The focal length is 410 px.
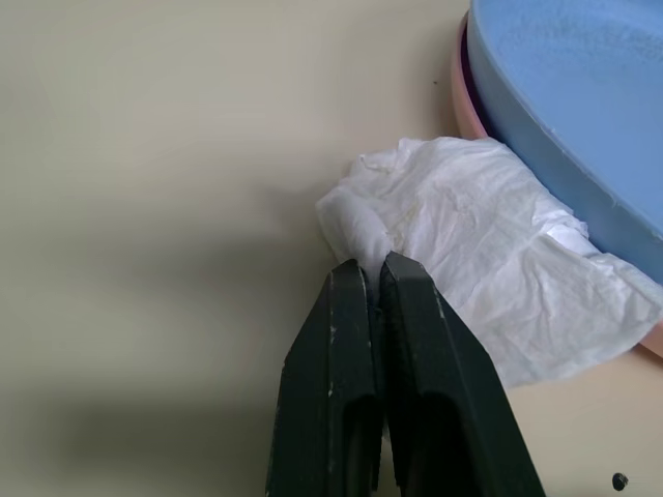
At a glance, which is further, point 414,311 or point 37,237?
point 37,237

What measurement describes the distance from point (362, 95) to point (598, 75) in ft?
0.364

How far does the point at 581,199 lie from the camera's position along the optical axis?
10.0 centimetres

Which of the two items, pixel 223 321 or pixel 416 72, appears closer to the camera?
pixel 223 321

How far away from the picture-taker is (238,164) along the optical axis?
0.429ft

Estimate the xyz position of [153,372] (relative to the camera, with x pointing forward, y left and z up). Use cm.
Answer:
(9.2, 3.9, -2.8)

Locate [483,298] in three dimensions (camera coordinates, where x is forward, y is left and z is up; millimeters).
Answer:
(93, -35, -12)

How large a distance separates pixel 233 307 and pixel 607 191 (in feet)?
0.306

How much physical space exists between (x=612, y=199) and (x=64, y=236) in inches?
5.37

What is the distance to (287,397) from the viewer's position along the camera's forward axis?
0.192 ft

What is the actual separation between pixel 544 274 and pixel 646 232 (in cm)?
2.4

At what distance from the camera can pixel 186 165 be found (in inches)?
5.03

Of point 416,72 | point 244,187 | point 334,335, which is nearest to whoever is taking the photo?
point 334,335

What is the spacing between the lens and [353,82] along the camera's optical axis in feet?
0.539

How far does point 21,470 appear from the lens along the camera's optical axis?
0.253 feet

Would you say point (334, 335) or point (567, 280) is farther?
point (567, 280)

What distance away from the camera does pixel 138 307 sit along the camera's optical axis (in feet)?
0.329

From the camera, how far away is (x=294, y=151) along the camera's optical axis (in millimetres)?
137

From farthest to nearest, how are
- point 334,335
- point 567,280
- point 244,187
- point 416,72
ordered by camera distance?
point 416,72 → point 244,187 → point 567,280 → point 334,335

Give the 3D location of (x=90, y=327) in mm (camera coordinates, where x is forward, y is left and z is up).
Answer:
(96, 56, -19)

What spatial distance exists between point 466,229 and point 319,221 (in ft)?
0.129

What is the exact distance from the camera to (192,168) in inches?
5.02

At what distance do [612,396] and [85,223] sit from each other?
0.142 meters
